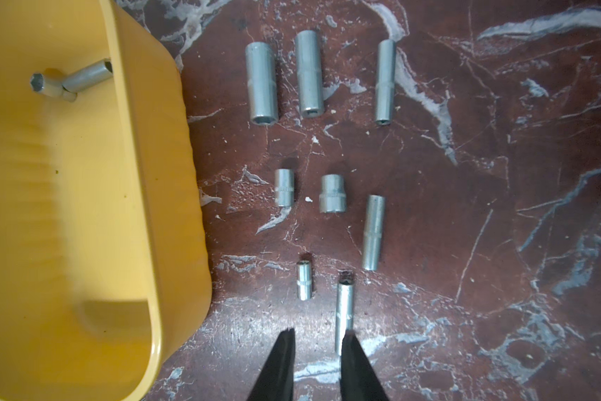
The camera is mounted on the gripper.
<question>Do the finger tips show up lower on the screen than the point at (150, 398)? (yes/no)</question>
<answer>no</answer>
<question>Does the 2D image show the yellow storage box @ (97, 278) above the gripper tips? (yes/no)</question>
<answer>yes</answer>
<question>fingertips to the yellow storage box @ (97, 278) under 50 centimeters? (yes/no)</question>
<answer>yes</answer>
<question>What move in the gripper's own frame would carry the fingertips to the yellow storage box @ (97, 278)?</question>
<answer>left: 20 centimeters; down: 6 centimeters; forward: 10 centimeters</answer>
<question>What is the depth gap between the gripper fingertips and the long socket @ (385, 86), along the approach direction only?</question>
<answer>approximately 10 centimeters</answer>
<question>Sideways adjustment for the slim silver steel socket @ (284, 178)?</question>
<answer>left: 2 centimeters</answer>
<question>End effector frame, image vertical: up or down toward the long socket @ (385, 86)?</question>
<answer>up</answer>
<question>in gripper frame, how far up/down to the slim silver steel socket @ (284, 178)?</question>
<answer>up: 3 centimeters</answer>
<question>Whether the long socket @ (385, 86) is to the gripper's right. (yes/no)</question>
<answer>yes</answer>
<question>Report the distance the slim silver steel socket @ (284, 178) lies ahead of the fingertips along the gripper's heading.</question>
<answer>approximately 9 centimeters</answer>
